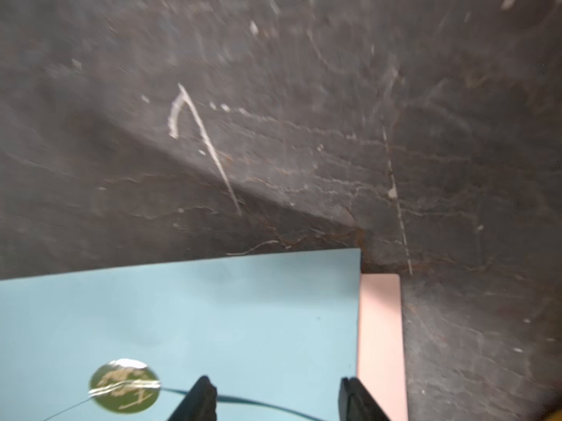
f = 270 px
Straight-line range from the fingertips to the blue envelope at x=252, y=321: 0.057 m.
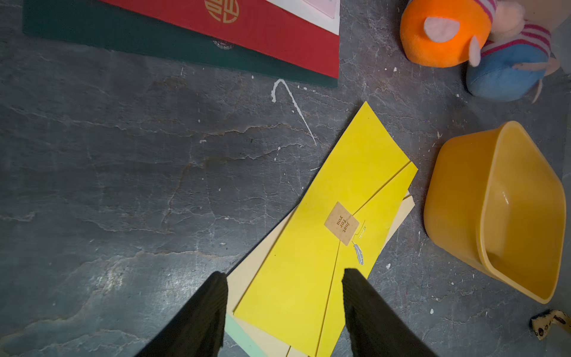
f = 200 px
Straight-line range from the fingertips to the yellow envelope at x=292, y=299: 0.105 m.
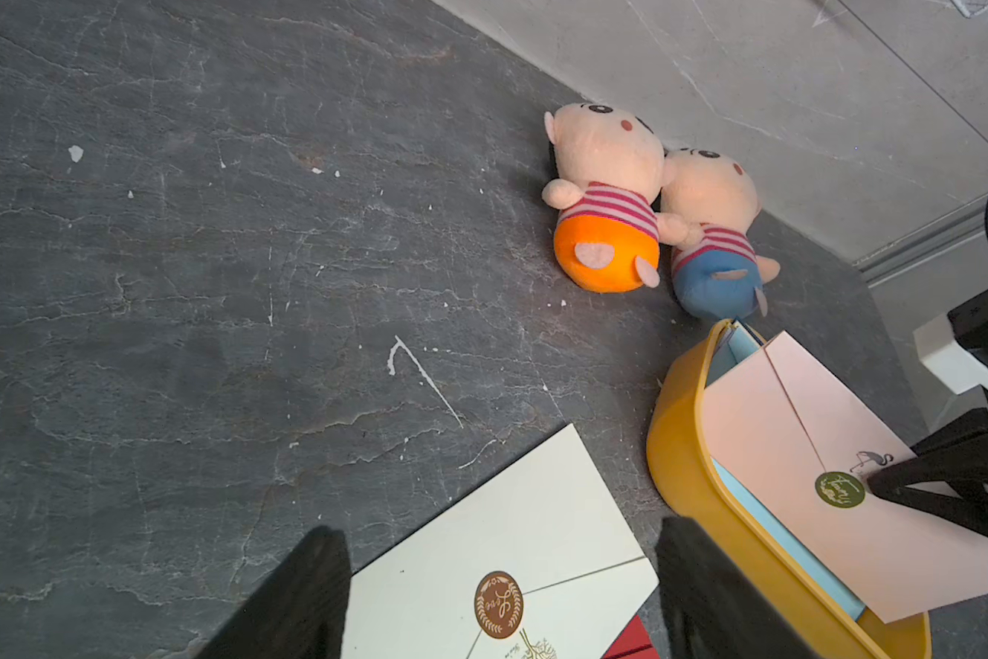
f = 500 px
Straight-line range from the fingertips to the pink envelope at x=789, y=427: 0.332 m.
